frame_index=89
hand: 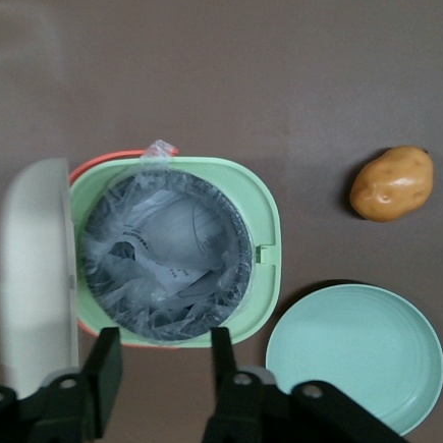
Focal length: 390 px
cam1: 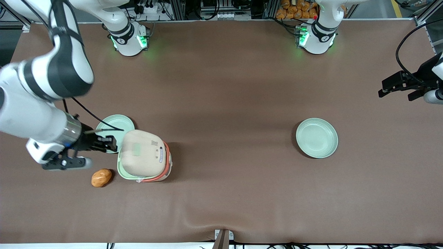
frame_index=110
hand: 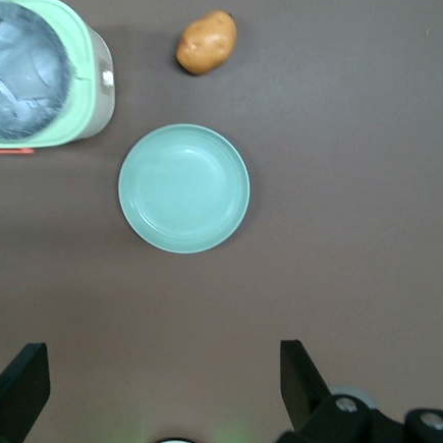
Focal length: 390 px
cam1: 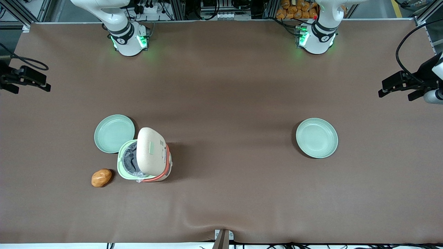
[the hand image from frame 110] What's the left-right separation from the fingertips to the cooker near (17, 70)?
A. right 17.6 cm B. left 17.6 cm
B
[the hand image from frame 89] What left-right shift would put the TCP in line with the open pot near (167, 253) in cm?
left 1.1 cm
